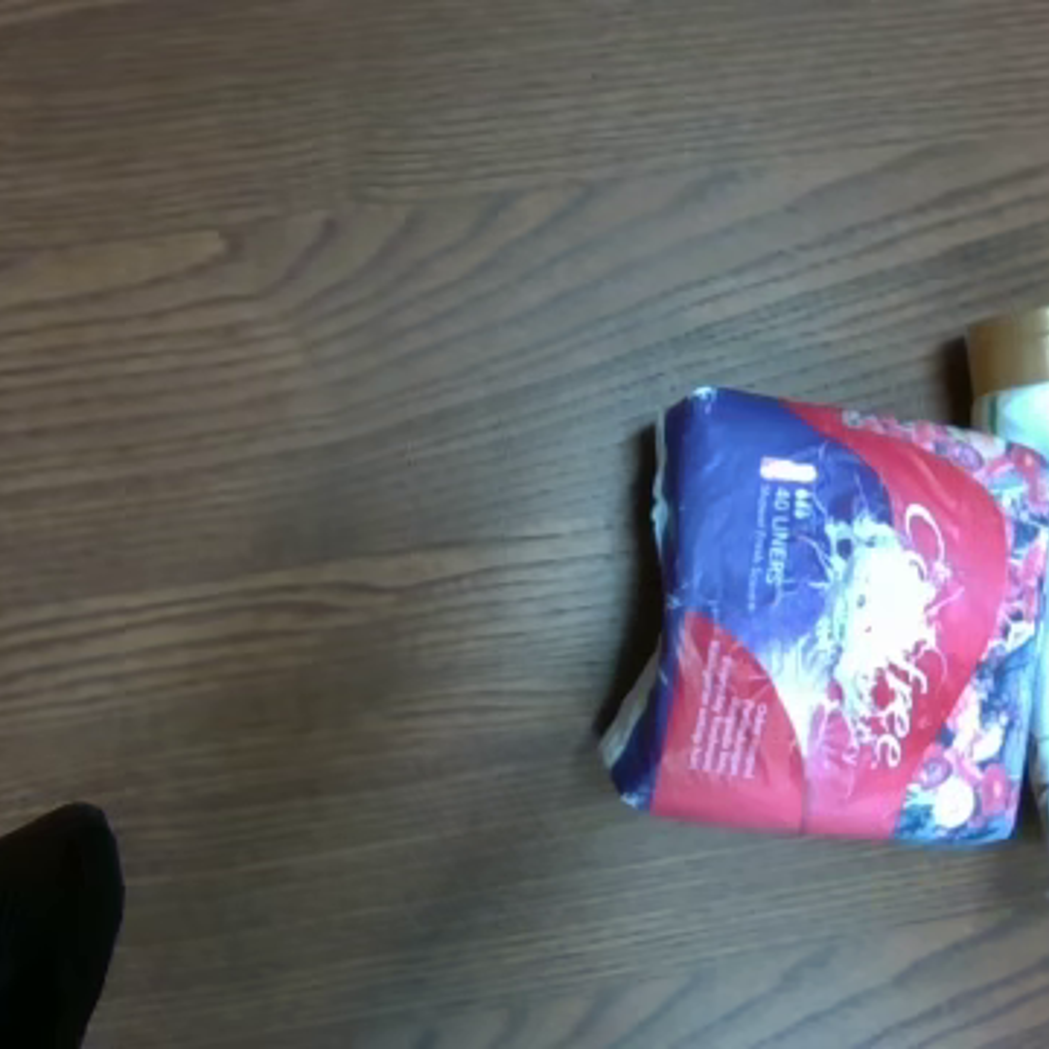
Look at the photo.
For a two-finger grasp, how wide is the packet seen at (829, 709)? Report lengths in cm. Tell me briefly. In reality, the packet seen at (829, 709) is 11.6 centimeters wide.
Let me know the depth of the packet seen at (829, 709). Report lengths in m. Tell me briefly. Relative to the camera, the packet seen at (829, 709) sits at a depth of 0.279 meters.
